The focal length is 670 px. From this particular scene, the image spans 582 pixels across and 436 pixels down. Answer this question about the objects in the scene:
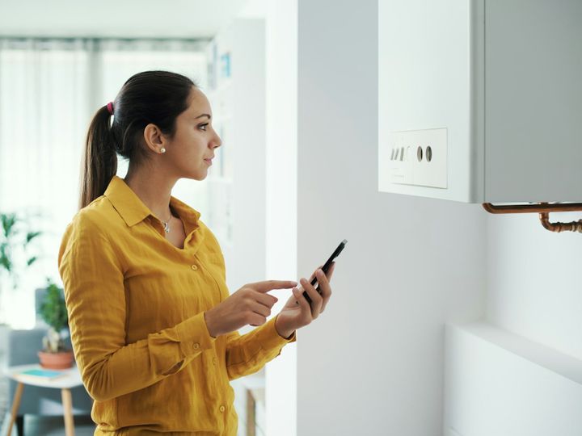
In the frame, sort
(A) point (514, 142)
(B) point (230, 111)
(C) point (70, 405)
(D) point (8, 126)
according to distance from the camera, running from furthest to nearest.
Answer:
(D) point (8, 126), (B) point (230, 111), (C) point (70, 405), (A) point (514, 142)

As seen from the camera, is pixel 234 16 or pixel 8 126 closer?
pixel 234 16

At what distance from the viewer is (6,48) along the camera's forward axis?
17.4ft

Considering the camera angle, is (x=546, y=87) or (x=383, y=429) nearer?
(x=546, y=87)

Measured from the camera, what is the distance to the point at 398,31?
1307 mm

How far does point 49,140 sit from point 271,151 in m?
3.72

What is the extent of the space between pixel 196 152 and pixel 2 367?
14.5 feet

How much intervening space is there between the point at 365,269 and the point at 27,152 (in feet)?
13.8

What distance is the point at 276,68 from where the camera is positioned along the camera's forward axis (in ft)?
7.23

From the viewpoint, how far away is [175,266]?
4.21 feet

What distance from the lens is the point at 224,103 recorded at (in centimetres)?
436

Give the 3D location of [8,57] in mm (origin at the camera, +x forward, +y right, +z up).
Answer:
(5348, -2264, 1286)

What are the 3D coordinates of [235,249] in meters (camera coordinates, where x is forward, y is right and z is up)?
(3.84, -0.32, -0.18)

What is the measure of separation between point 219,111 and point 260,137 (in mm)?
857

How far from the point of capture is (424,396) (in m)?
2.11

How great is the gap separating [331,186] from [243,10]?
2420mm

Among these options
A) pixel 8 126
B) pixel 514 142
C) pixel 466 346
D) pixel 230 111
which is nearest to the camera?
pixel 514 142

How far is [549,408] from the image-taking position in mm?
1541

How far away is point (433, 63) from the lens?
1.16 m

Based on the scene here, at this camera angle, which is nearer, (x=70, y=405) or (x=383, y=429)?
(x=383, y=429)

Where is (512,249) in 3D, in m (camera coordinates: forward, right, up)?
(1.92, 0.64, -0.09)

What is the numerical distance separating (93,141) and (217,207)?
3.44m

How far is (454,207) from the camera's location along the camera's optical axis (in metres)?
2.08
